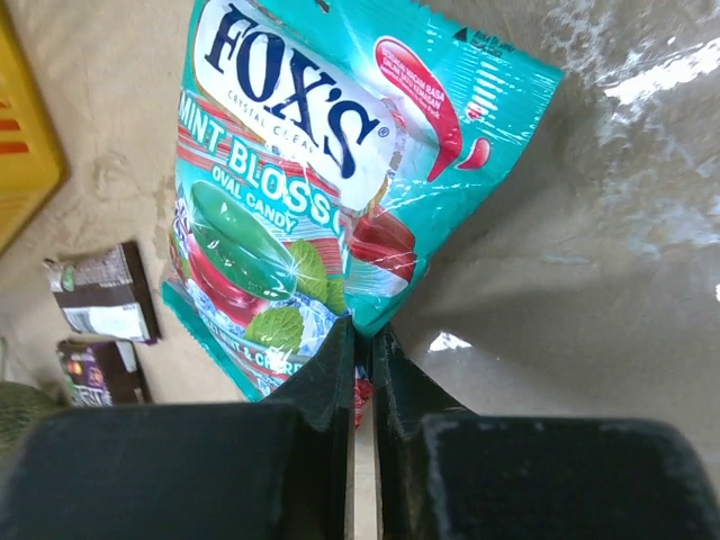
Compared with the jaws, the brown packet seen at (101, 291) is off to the left.
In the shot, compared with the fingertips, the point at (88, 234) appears higher.
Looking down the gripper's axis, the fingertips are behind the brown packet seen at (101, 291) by 3 inches.
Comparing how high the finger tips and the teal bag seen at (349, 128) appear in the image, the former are lower.
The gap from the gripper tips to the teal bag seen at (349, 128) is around 3 inches.
